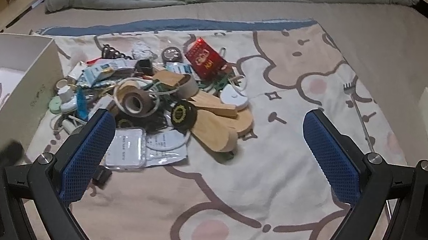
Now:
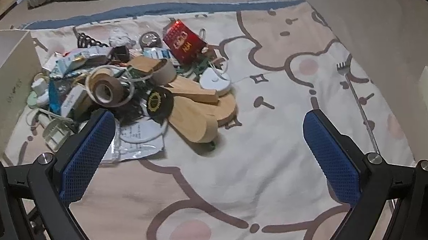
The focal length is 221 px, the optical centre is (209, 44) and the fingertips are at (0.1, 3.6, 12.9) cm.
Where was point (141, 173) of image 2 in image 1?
[166, 177]
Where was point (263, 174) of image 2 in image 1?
[275, 181]
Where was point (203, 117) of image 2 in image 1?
[225, 129]
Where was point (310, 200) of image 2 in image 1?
[316, 205]
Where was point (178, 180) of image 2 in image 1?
[200, 185]
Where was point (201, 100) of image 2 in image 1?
[221, 114]
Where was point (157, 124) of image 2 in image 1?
[181, 134]
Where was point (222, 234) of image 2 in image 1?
[238, 232]
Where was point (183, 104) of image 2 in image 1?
[206, 117]
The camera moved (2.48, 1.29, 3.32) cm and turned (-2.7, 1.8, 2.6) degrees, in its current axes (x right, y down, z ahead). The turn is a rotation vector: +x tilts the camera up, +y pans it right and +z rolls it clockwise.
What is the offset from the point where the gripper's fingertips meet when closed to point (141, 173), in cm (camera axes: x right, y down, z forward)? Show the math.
Match in image 1: (166, 177)
Lens distortion: too large to triangulate
Depth by eye: about 23.4 cm
Right of the camera: about -8.5 cm
Down from the camera: about 16.1 cm
From the fingertips = (right, down, depth) - fingertips = (-8.5, 16.1, 23.4) - (0.1, 3.6, 12.9) = (-8.6, 12.5, 10.5) cm
Would the fingertips close on that exact spot? no
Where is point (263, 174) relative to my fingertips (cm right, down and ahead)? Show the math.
Match in image 1: (275, 181)
Lens distortion: too large to triangulate
Depth by eye: about 22.3 cm
Right of the camera: about 6.3 cm
Down from the camera: about 15.3 cm
From the fingertips = (right, down, depth) - fingertips = (6.3, 15.3, 22.3) - (0.1, 3.6, 12.9) = (6.2, 11.7, 9.4) cm
Would the fingertips close on that exact spot? no
